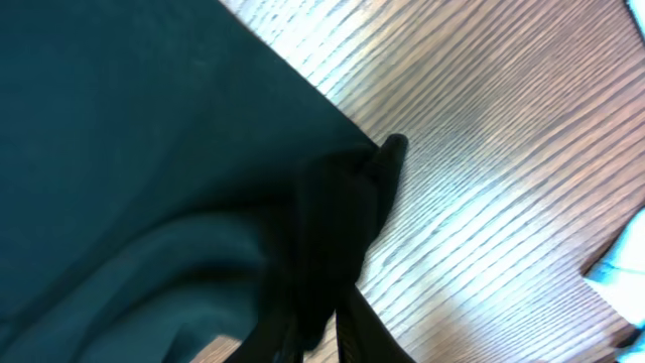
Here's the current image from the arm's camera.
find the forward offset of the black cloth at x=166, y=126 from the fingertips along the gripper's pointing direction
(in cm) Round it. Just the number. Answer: 16
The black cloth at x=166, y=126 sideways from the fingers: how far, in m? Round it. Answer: left 0.11
